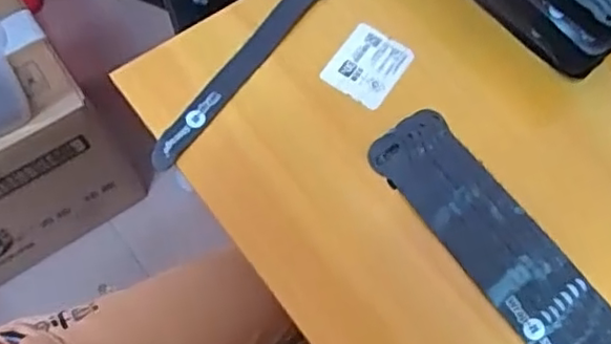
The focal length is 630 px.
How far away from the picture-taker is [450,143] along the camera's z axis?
0.438 metres

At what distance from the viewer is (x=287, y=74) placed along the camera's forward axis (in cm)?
46.4

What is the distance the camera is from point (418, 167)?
430 millimetres

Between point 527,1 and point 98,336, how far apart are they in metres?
0.403

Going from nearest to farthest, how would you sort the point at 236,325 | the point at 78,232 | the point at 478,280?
1. the point at 478,280
2. the point at 236,325
3. the point at 78,232

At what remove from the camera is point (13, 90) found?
2.210 feet

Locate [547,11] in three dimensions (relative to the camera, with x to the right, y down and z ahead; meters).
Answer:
(0.167, -0.111, 0.429)

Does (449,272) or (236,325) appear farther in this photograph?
(236,325)

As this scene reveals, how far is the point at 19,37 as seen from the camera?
2.413 feet

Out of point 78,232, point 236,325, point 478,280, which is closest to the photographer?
point 478,280

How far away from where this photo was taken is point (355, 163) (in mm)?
439

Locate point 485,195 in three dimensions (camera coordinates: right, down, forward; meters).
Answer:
(0.122, 0.016, 0.423)

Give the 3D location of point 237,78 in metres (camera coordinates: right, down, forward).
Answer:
(-0.048, -0.068, 0.464)

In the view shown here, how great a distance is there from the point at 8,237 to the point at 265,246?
1.787ft

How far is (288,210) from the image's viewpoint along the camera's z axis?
43.2 centimetres

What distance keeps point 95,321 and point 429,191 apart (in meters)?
0.275

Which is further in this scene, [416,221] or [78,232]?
[78,232]

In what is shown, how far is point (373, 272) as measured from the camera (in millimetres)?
419

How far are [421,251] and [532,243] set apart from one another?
7.4 centimetres

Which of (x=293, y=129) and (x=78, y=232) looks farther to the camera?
(x=78, y=232)

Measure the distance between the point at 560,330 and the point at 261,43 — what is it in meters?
0.286

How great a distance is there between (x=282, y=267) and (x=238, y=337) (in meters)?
0.111

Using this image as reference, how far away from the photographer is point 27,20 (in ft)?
2.422
